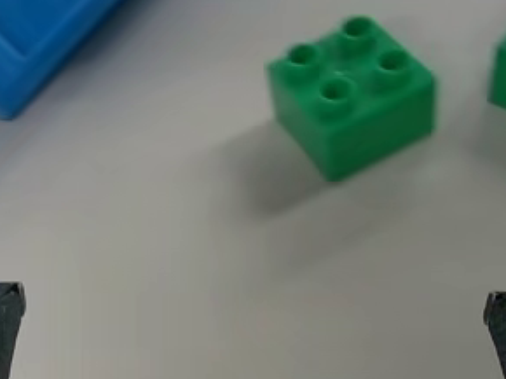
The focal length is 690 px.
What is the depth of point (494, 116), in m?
0.172
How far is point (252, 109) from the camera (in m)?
0.195
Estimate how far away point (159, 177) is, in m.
0.190
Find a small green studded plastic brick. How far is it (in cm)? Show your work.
Position in the image: (353, 95)
Edge pixels: (287, 129), (415, 61)
Apparent size = sqrt((415 - 287)^2 + (129 - 61)^2) = 145 px
Physical size: about 3.6 cm
Depth = focal length * physical size / apparent size = 690 * 3.6 / 145 = 17.1 cm
